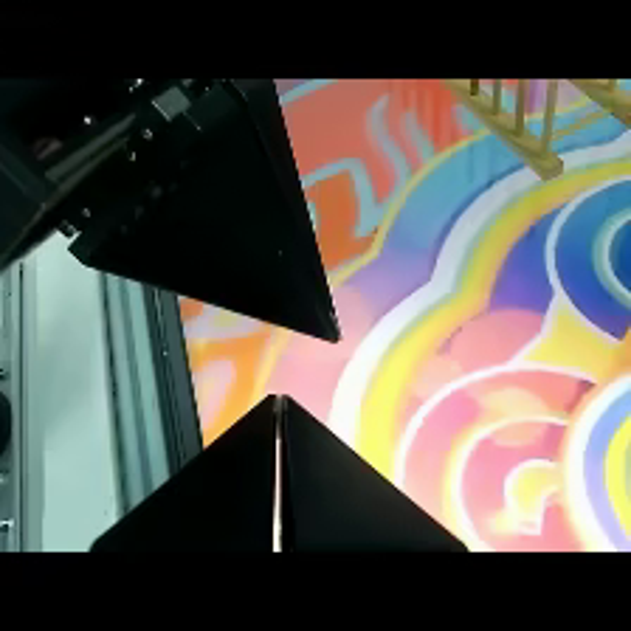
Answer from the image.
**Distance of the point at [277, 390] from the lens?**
0.542 m, roughly.

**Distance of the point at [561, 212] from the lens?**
0.574 m, roughly.

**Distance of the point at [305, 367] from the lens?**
0.548 m, roughly.

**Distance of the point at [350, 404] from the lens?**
0.518 m, roughly.

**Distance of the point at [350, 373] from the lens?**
0.534 m, roughly.

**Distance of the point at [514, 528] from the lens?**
0.435 m, roughly.

